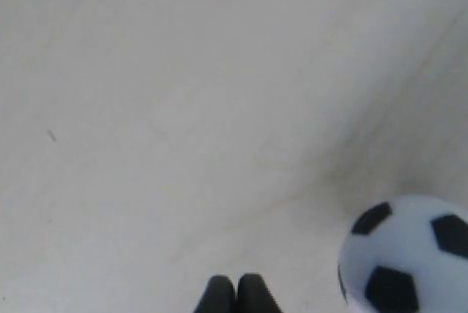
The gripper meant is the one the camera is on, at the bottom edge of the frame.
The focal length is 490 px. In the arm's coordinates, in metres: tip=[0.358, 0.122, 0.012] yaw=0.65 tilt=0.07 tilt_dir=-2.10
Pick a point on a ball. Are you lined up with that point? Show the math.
Ball: pixel (422, 265)
Spot straight below the gripper: (241, 268)
Error right in the picture ≈ 0.038 m
Error up in the picture ≈ 0.023 m
Picture right, in the arm's axes = (cos(yaw), sin(yaw)) = (cos(0.65), sin(0.65)) = (0.796, 0.605)
Picture up, in the arm's axes = (-sin(yaw), cos(yaw)) = (-0.605, 0.796)
Move = error right × picture right + error up × picture up = 0.038 × (0.796, 0.605) + 0.023 × (-0.605, 0.796) = (0.016, 0.041) m
Target = tip + move = (0.358, 0.122) + (0.016, 0.041) = (0.374, 0.163) m
Distance to move = √(0.016² + 0.041²) = 0.044 m
Lined up (within 0.02 m)? 0.044 ≥ 0.02, so no
